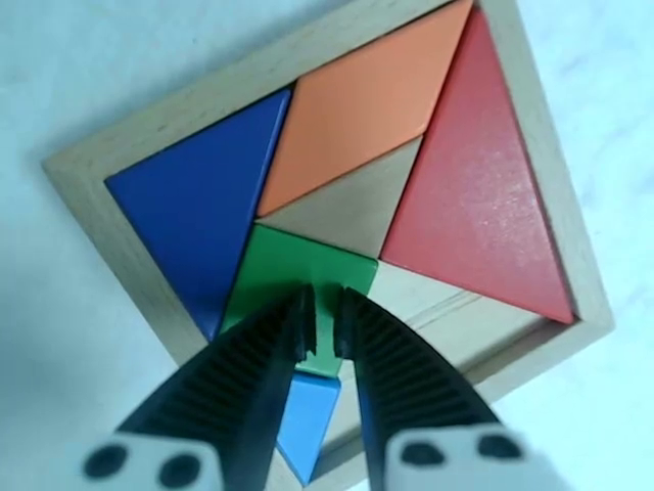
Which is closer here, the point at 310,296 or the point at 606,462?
the point at 310,296

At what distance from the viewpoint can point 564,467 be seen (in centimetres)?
17.1

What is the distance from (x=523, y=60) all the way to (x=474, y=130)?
2.2cm

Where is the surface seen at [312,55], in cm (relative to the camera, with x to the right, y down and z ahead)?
(-0.6, -4.6, 11.2)

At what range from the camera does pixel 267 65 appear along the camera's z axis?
11.0 cm

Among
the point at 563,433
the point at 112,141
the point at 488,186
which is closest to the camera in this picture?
the point at 112,141

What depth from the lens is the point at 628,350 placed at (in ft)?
0.542

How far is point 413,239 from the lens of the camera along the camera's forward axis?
0.417ft

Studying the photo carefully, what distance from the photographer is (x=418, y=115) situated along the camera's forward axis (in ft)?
0.392

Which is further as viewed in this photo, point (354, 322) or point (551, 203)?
point (551, 203)

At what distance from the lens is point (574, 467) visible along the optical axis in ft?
0.564

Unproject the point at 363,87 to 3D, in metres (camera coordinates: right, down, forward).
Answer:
(0.007, -0.039, 0.115)

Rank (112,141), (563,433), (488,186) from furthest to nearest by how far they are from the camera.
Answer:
(563,433) > (488,186) > (112,141)

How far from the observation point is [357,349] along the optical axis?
10.8 cm

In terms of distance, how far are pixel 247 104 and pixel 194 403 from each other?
0.224ft

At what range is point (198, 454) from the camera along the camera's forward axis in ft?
0.233

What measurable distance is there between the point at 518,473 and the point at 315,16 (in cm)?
10.9

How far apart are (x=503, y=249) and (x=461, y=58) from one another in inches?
2.12

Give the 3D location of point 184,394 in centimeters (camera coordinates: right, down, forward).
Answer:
(-2.9, 2.8, 8.8)

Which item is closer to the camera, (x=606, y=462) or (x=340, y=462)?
(x=340, y=462)

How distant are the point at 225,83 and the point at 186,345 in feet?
0.218

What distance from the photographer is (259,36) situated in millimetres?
116

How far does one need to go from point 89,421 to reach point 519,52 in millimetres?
154
